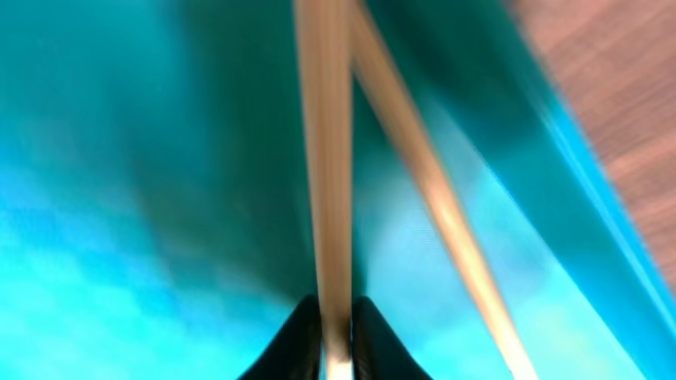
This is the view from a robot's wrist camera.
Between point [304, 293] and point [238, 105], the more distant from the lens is point [304, 293].
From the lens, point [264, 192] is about three inches away.
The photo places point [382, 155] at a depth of three inches.
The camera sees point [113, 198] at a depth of three inches.
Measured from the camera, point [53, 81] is three inches away.
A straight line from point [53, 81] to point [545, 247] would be five inches long.
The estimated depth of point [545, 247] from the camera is three inches.
